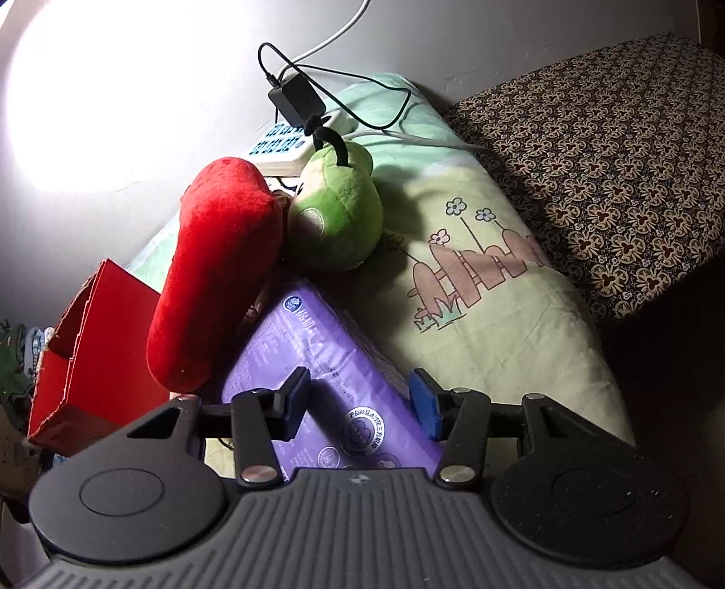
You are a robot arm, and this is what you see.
Input: i need the depth for the green round plush toy near (340, 218)
I need it in mm.
Output: 224
Input: Length of the straight line joining the green round plush toy near (340, 218) and the flat purple plastic-wrapped pack near (317, 363)? I need it in mm.
Output: 113
Input: Say the depth of the white power strip near (281, 150). I need it in mm.
Output: 385
Input: Calculate the distance from the brown patterned cushion seat near (612, 150) to the white power strip near (281, 150). I need it in mm.
Output: 438
Input: How much distance separates the camera from point (585, 237)? I need it in mm.
Output: 308
Input: Depth to point (313, 111), please. I need it in mm.
Output: 376
Input: As seen in the photo, which lies farther from the camera: the brown patterned cushion seat near (612, 150) or the flat purple plastic-wrapped pack near (317, 363)?
Output: brown patterned cushion seat
Input: Point (107, 289) is it farther from camera than point (242, 33)?
Output: no
